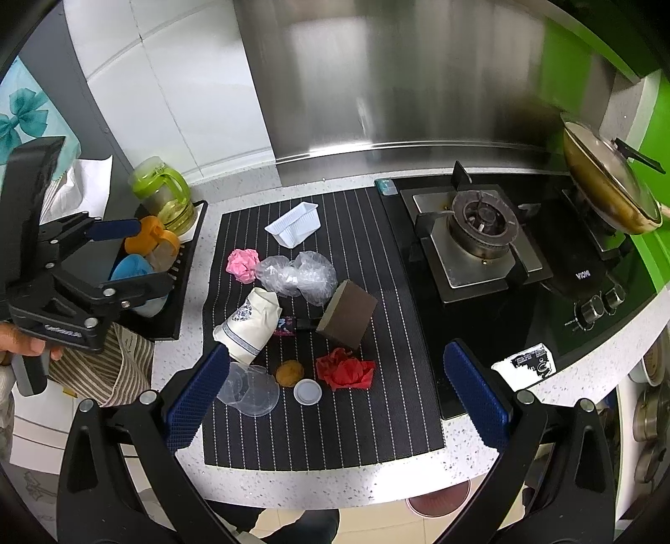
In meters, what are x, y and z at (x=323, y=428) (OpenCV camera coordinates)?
(-0.014, 0.183, 0.259)

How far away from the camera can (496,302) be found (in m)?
0.309

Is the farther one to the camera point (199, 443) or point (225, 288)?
point (225, 288)

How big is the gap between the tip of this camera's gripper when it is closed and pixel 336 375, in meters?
0.146

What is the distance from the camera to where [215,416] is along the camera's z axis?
27.1 cm

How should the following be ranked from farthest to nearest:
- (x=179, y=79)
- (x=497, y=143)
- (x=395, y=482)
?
(x=497, y=143), (x=179, y=79), (x=395, y=482)

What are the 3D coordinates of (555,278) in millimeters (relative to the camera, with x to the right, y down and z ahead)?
(369, 12, 313)

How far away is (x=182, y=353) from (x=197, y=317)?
0.205ft

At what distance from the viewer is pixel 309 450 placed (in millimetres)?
245

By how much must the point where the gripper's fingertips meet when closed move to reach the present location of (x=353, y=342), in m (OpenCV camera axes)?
(0.020, 0.046, 0.161)

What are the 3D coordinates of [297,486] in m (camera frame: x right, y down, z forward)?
(-0.045, 0.251, 0.220)

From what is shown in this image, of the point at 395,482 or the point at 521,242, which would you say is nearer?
the point at 395,482

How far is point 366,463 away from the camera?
0.232 metres

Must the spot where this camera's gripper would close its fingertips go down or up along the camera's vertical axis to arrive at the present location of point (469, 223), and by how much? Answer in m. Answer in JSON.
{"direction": "up", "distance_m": 0.108}

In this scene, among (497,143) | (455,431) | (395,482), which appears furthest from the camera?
(497,143)

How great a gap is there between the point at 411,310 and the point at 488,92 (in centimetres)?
43.6

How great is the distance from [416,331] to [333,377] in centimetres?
12.5

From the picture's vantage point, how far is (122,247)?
1.126ft

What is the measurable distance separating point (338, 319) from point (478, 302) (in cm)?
19.5

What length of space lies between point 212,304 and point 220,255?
9.7 centimetres

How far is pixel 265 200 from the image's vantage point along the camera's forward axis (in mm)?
474

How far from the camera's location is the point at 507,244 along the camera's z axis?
31.3cm

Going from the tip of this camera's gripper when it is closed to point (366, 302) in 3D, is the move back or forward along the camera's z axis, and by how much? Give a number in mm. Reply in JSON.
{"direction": "forward", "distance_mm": 180}

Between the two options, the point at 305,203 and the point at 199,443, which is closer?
the point at 199,443

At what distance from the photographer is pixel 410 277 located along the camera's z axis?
349mm

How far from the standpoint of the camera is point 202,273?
39.6 centimetres

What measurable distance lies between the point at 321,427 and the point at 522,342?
0.932 ft
